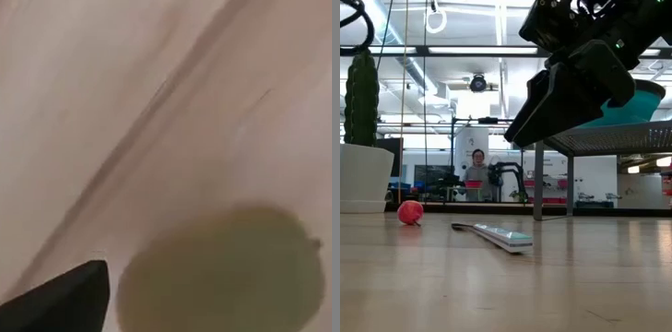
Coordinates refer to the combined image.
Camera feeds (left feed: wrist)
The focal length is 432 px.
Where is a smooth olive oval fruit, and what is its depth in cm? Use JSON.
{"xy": [220, 286], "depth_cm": 17.8}
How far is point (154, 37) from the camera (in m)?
0.16
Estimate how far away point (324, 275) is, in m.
0.18
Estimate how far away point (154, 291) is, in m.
0.18
